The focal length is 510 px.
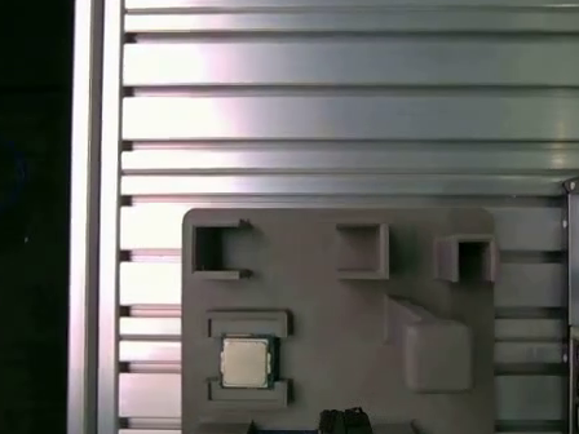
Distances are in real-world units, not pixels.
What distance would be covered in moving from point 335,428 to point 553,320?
0.268 m

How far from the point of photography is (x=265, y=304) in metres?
0.358

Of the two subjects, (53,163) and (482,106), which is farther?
(53,163)

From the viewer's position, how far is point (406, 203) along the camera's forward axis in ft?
1.193

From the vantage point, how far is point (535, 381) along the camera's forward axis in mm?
348

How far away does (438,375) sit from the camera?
0.211 meters

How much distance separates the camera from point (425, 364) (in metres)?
0.212

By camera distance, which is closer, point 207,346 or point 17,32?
point 207,346

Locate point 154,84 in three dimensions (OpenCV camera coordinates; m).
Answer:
(-0.098, -0.097, 0.380)

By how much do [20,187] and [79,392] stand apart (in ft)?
3.514

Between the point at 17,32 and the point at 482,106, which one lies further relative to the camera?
the point at 17,32

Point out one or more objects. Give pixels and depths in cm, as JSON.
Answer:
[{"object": "slatted metal table", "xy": [340, 83], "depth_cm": 37.2}, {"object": "grey fixture tray", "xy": [327, 288], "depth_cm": 35.6}]

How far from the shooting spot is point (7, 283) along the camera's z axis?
127.2 cm

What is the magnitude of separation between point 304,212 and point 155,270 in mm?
115

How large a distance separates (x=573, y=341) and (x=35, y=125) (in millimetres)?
1304

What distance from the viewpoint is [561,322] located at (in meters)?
0.350

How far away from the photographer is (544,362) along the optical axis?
0.350 metres

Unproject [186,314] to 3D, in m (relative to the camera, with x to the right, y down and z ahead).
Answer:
(-0.072, 0.069, 0.362)
